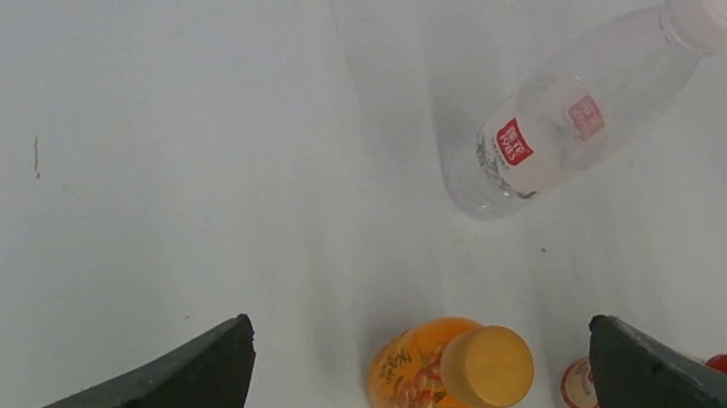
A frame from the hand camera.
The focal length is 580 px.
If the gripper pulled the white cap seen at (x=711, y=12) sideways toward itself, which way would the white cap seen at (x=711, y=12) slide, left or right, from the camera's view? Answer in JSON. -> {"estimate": "left"}
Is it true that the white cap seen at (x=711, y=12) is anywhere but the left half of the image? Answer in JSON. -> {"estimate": "yes"}
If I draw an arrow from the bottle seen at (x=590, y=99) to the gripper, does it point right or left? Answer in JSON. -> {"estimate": "left"}
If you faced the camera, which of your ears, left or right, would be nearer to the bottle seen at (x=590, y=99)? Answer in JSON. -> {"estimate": "left"}
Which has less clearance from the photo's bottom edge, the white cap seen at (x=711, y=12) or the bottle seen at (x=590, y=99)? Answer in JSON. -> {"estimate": "the bottle"}
